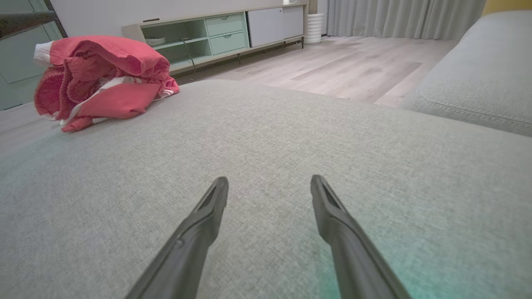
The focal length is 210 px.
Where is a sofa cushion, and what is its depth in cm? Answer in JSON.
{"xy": [474, 90], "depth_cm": 31.8}
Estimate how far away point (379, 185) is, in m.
0.125
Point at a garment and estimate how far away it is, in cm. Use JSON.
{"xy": [106, 77], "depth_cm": 28.7}
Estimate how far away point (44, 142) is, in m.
0.276
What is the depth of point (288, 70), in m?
1.871
